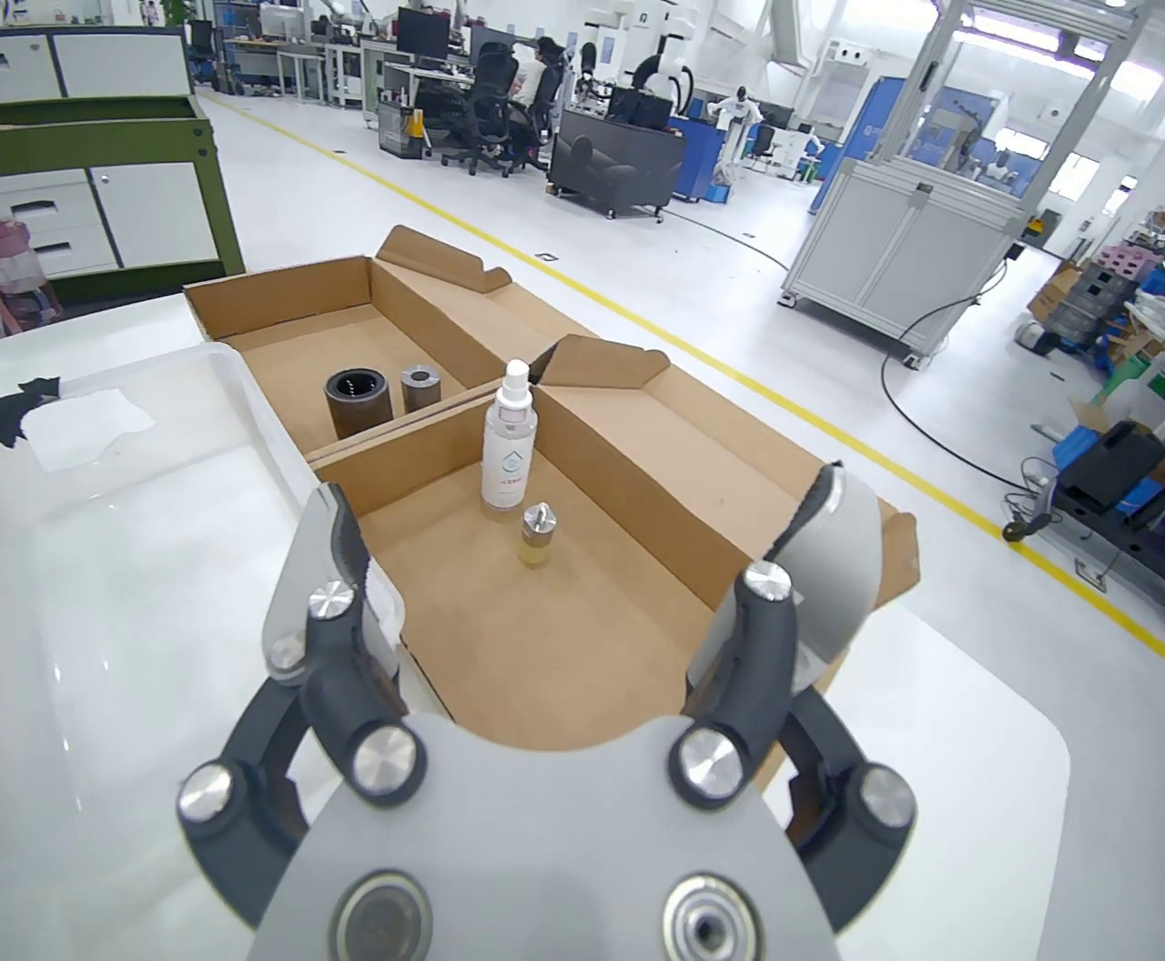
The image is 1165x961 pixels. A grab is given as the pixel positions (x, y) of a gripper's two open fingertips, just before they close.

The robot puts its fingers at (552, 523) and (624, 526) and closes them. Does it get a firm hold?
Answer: No

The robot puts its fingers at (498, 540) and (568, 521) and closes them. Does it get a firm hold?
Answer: Yes

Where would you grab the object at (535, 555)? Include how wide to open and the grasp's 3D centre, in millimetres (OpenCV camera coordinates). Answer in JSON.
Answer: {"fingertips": [[499, 545], [572, 526]], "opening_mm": 62, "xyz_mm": [-25, 57, 345]}

